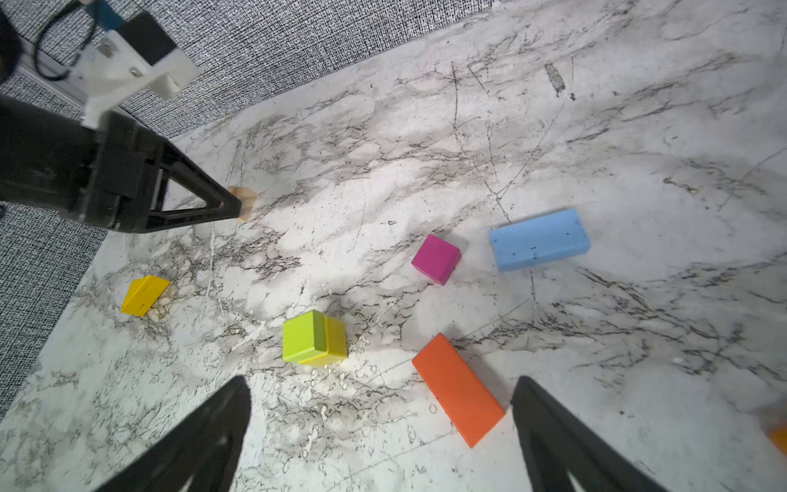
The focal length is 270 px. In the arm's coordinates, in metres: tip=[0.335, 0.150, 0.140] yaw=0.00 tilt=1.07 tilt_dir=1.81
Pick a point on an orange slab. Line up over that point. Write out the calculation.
Orange slab: at (474, 411)
Going straight down, the gripper lands at: (448, 404)
Offset right in the image ~ 0.015 m
Offset up in the image ~ -0.004 m
Image right, in the arm's axes = (cos(yaw), sin(yaw)) = (cos(0.00), sin(0.00)) = (1.000, 0.000)
Image up, in the arm's axes = (-sin(yaw), cos(yaw)) = (0.000, 1.000)
Move = offset right * image right + offset up * image up = 0.015 * (1.000, 0.000) + (-0.004) * (0.000, 1.000) = (0.015, -0.004) m
New position = tip + move = (0.335, 0.150) + (0.015, -0.004) = (0.350, 0.146) m
Distance to move = sqrt(0.015**2 + (-0.004)**2) = 0.016 m
Lined up before moving (within 0.02 m)? 0.016 < 0.02, so yes
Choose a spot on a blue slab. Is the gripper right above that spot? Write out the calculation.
Blue slab: at (550, 238)
Going straight down, the gripper lands at: (448, 404)
Offset right in the image ~ 0.087 m
Offset up in the image ~ 0.094 m
Image right, in the arm's axes = (cos(yaw), sin(yaw)) = (cos(0.00), sin(0.00)) = (1.000, 0.000)
Image up, in the arm's axes = (-sin(yaw), cos(yaw)) = (0.000, 1.000)
Move = offset right * image right + offset up * image up = 0.087 * (1.000, 0.000) + 0.094 * (0.000, 1.000) = (0.087, 0.094) m
New position = tip + move = (0.335, 0.150) + (0.087, 0.094) = (0.422, 0.244) m
Distance to move = sqrt(0.087**2 + 0.094**2) = 0.128 m
Lined up (within 0.02 m)? 0.128 >= 0.02, so no
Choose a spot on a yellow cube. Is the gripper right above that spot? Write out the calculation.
Yellow cube: at (146, 289)
Going straight down, the gripper lands at: (448, 404)
Offset right in the image ~ -0.399 m
Offset up in the image ~ 0.139 m
Image right, in the arm's axes = (cos(yaw), sin(yaw)) = (cos(0.00), sin(0.00)) = (1.000, 0.000)
Image up, in the arm's axes = (-sin(yaw), cos(yaw)) = (0.000, 1.000)
Move = offset right * image right + offset up * image up = -0.399 * (1.000, 0.000) + 0.139 * (0.000, 1.000) = (-0.399, 0.139) m
New position = tip + move = (0.335, 0.150) + (-0.399, 0.139) = (-0.064, 0.289) m
Distance to move = sqrt((-0.399)**2 + 0.139**2) = 0.423 m
Lined up (within 0.02 m)? 0.423 >= 0.02, so no
